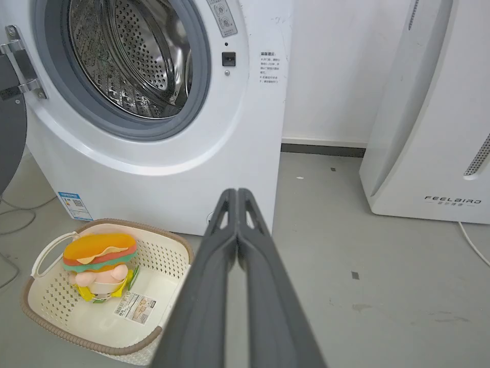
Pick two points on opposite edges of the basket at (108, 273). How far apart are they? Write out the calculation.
Real size ≈ 25.1 cm
Opposite edges: (79, 345), (130, 222)
Apparent size = √((130 − 79)² + (345 − 222)²) = 133 px
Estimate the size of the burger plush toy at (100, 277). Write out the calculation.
Real size ≈ 15.4 cm
Opposite edges: (98, 234), (102, 302)
Apparent size = √((102 − 98)² + (302 − 234)²) = 68 px
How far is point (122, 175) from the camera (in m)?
0.602
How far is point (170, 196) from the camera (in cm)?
61.5
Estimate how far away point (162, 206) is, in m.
0.646
